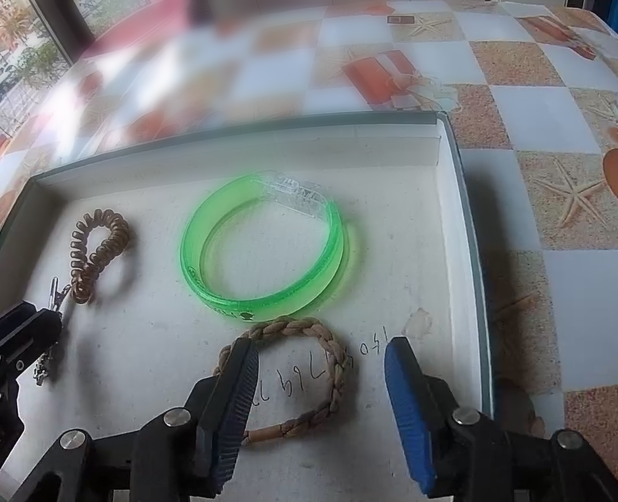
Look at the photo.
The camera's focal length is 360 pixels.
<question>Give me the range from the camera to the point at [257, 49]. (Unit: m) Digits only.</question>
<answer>0.293</answer>
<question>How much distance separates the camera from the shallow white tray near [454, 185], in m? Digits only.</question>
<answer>0.138</answer>
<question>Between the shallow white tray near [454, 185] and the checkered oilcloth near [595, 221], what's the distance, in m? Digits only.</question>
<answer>0.087</answer>
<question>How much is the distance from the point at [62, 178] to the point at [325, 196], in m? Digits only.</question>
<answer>0.194</answer>
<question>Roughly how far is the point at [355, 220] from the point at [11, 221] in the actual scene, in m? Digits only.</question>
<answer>0.244</answer>
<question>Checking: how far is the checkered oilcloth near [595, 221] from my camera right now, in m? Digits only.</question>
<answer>0.142</answer>
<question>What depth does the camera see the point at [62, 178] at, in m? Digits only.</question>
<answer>0.215</answer>
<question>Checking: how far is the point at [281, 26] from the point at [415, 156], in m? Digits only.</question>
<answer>0.240</answer>
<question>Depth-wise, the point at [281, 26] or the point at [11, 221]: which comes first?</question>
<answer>point at [11, 221]</answer>
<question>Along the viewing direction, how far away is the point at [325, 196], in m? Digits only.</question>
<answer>0.164</answer>
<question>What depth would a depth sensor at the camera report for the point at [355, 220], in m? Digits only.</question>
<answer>0.169</answer>
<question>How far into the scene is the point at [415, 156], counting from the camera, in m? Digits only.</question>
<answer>0.174</answer>
